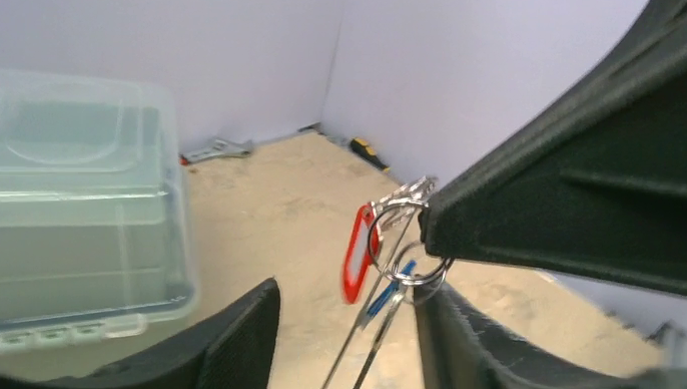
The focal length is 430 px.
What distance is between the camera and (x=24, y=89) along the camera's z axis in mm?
357

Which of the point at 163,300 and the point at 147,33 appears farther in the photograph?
the point at 147,33

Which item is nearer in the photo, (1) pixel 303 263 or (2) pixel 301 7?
(1) pixel 303 263

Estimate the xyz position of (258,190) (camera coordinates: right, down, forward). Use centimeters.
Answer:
(-13.1, -0.5, 68.4)

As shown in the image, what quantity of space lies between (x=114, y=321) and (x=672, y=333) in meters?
0.712

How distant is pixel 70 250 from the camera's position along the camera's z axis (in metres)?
0.286

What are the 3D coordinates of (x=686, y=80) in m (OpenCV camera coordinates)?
(0.078, -0.026, 0.092)

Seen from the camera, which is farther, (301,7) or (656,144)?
(301,7)

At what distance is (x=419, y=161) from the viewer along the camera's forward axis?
82.4cm

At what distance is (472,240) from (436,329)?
32mm

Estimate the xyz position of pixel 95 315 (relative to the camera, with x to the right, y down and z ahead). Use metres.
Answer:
(-0.174, 0.085, 0.311)

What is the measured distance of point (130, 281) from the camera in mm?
311

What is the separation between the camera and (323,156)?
82.1 centimetres

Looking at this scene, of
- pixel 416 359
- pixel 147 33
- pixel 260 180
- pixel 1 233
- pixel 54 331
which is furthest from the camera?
pixel 260 180

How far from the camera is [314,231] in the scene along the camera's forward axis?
63.1 cm

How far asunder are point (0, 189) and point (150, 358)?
0.249 meters

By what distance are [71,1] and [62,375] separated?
414mm

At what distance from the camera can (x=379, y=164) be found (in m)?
0.873

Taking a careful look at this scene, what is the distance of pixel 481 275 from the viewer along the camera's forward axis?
0.620m

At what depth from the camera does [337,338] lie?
47.8 centimetres

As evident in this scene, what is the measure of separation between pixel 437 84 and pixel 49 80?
22.12 inches

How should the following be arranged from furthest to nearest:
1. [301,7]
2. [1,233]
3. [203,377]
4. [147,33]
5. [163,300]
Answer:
[301,7] > [147,33] > [163,300] > [1,233] > [203,377]
